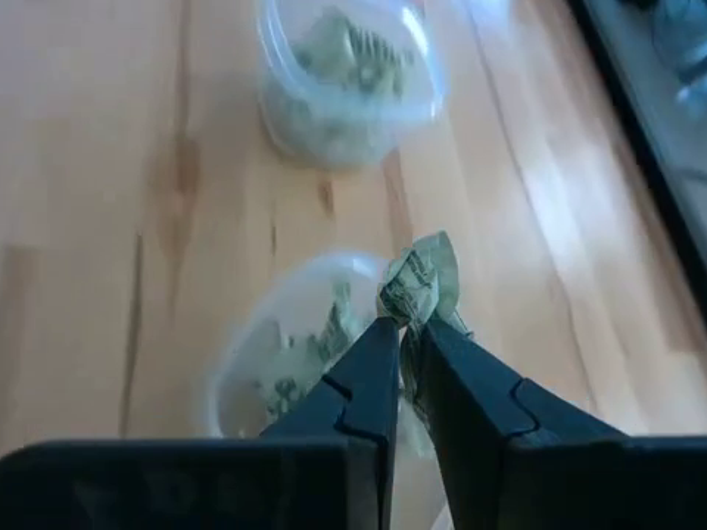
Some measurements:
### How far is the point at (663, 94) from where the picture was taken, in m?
2.51 m.

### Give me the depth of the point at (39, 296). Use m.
0.17 m.

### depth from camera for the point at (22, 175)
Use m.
0.19 m.

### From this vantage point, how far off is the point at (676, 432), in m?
0.27 m.

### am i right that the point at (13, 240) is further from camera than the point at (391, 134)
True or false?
False.

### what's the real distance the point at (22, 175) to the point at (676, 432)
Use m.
0.35 m.

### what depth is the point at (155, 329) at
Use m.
0.18 m.

